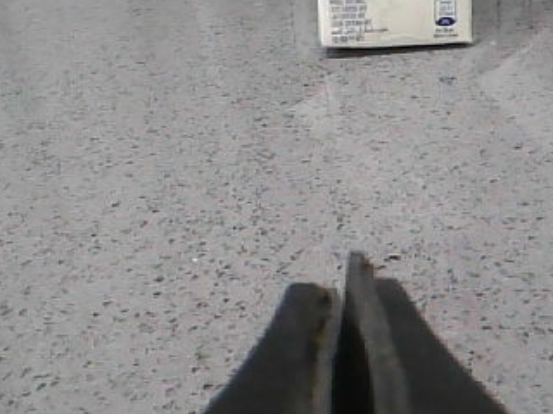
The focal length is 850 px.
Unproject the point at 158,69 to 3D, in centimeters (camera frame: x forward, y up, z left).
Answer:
(43.5, 7.0, 6.0)

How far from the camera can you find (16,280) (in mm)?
281

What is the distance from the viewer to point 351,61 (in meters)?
0.412

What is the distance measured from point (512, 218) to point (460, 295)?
0.147 ft

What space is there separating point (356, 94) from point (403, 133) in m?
0.048

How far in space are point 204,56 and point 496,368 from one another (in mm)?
277

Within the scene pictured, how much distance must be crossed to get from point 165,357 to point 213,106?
0.561 ft

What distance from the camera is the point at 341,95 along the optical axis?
37.8 centimetres

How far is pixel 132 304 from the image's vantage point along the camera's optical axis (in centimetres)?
26.0

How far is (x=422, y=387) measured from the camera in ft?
0.286

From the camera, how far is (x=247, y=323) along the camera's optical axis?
0.800 feet

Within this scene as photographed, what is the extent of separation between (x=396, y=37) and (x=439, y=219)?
157 mm

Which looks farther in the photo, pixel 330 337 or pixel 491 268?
pixel 491 268

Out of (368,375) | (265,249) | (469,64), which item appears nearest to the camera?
(368,375)

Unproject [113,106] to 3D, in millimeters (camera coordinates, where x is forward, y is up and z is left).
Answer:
(399, 47, 76)

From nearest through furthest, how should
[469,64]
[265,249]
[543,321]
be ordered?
[543,321] < [265,249] < [469,64]

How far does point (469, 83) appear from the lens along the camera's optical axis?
1.217 ft

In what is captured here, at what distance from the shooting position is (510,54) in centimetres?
39.4

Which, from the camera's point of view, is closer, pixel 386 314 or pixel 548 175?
pixel 386 314

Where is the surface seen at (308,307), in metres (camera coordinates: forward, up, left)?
(0.110, -0.013, -0.004)

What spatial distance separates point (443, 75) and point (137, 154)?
0.467 ft

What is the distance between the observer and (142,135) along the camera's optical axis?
14.41 inches

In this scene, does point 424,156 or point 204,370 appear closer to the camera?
point 204,370
